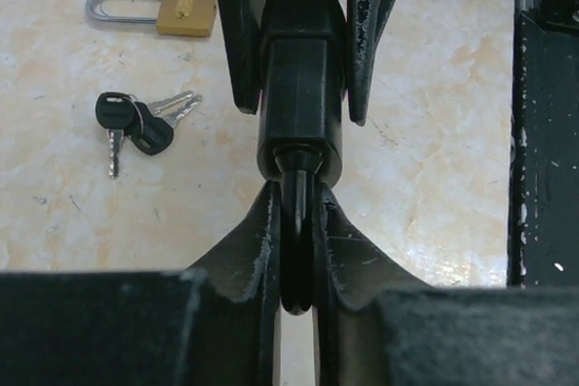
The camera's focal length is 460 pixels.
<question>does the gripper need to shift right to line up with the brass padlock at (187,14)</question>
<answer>No</answer>
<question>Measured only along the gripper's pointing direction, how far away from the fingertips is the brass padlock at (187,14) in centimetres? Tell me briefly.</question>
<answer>25.0 cm from the fingertips.</answer>
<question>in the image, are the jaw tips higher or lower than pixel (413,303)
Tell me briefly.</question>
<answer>In the image, the jaw tips appear higher than pixel (413,303).</answer>
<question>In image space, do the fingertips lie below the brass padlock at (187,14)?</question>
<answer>Yes.</answer>
